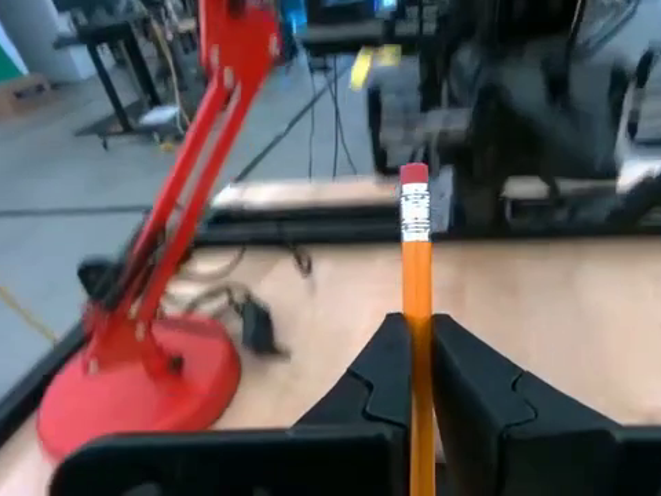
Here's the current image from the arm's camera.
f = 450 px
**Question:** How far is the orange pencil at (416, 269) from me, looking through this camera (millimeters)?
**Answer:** Roughly 111 mm from the viewpoint.

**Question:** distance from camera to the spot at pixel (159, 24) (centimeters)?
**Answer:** Depth: 362.3 cm.

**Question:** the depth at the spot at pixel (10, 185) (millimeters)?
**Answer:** 3586 mm from the camera.

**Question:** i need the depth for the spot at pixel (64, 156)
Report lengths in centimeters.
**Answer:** The camera is 396.8 cm from the spot at pixel (64, 156).

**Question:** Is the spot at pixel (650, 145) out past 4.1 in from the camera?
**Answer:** yes

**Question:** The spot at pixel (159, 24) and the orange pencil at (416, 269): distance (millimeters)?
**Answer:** 4147 mm

